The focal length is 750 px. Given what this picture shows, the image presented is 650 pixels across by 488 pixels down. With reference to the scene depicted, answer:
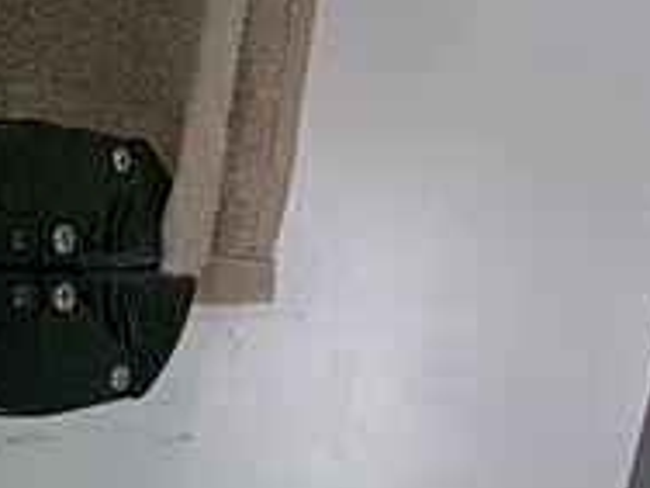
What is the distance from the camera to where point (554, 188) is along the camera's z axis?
0.324 metres

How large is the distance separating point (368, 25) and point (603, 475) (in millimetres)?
272

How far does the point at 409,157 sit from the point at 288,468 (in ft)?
0.410

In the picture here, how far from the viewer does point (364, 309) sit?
287mm

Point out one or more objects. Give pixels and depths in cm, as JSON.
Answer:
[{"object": "towel", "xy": [50, 8], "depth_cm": 21.3}]

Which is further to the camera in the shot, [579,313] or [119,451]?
[579,313]

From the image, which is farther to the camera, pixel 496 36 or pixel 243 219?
pixel 496 36

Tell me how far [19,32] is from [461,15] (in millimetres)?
151

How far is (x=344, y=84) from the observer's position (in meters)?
0.262

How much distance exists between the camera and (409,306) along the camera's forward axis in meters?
0.297

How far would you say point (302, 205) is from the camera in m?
0.264

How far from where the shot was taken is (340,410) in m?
0.291

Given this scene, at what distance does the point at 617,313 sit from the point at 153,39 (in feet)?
0.840

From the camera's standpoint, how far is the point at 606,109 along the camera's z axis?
329mm

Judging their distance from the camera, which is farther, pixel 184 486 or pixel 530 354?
pixel 530 354

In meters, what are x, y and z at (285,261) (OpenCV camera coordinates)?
(-0.013, 0.006, 0.265)

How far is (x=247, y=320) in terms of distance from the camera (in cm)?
26.3

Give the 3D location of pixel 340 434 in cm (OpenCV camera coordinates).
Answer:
(0.7, 7.4, 29.3)
